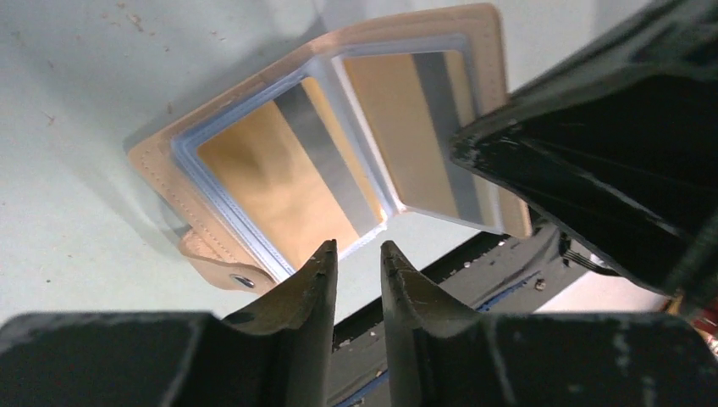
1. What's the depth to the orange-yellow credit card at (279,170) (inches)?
about 6.2 in
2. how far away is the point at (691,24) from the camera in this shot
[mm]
about 70 mm
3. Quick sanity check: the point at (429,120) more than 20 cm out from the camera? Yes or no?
no
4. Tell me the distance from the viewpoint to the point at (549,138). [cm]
about 10.6 cm
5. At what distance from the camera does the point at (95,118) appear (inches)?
about 4.9 in
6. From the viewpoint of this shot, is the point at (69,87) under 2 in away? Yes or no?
no
